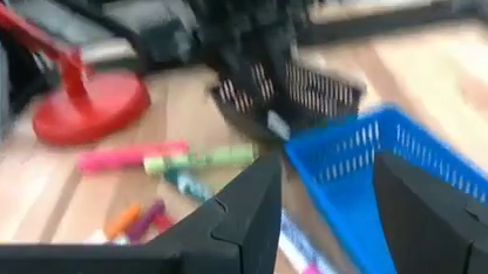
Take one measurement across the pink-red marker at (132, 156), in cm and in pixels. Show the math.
Actual size: about 12.2 cm
Endpoints: (77, 163), (187, 150)
Size in the image = sqrt((187 - 77)^2 + (163 - 150)^2) = 111 px
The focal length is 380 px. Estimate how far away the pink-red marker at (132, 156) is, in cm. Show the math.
Distance = focal length * actual size / size in the image = 380 * 12.2 / 111 = 41.8 cm
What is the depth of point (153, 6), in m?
0.960
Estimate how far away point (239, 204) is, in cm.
7.2
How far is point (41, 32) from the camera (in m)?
0.481
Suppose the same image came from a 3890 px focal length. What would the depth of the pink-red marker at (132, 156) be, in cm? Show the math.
Distance = focal length * actual size / size in the image = 3890 * 12.2 / 111 = 427.5 cm
